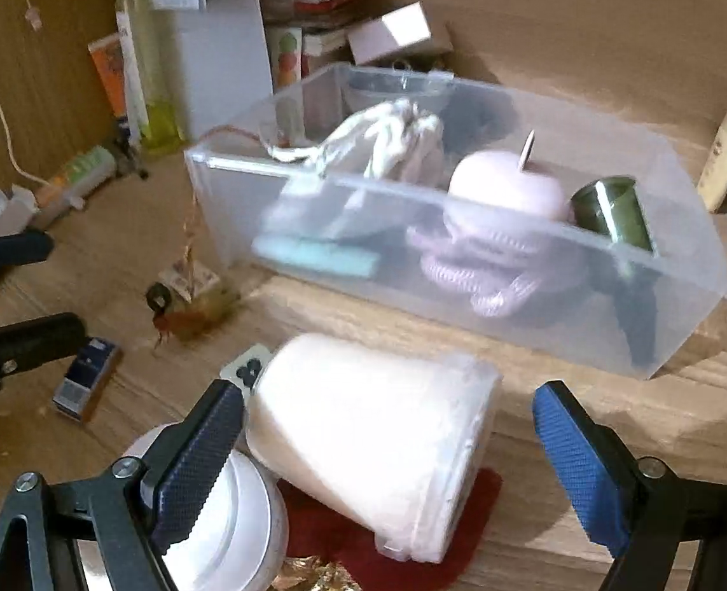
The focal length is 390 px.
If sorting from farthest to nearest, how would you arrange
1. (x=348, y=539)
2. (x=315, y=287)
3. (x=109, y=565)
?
(x=315, y=287), (x=348, y=539), (x=109, y=565)

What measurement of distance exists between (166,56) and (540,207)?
0.363 meters

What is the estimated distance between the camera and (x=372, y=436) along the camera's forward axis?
0.094 meters

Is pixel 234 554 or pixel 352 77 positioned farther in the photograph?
pixel 352 77

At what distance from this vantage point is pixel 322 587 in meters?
0.100

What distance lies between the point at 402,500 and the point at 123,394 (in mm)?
157

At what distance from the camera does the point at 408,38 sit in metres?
0.266

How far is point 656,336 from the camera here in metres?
0.137

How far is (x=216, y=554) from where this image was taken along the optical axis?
0.086 meters

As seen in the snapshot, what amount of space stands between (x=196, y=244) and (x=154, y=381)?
10.5 centimetres

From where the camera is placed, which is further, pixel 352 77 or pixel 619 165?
pixel 352 77

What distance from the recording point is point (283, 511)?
0.111 meters

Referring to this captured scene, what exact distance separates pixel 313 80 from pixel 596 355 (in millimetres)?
245

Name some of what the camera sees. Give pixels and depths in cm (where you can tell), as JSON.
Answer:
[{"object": "dark green cylinder", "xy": [616, 212], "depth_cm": 15.9}, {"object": "dark red cloth", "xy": [456, 553], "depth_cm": 10.9}, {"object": "white round tub", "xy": [240, 534], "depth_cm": 9.2}, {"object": "crumpled white cloth pouch", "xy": [387, 146], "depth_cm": 17.0}, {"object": "coiled pink cord", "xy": [476, 266]}, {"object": "cream cup", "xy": [374, 444], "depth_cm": 9.2}]

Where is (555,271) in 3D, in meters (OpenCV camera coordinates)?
(0.074, -0.009, 0.139)

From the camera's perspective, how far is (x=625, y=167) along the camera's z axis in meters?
0.225

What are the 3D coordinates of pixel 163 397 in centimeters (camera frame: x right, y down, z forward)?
(-9.8, 5.0, 16.9)

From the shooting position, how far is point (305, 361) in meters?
0.116
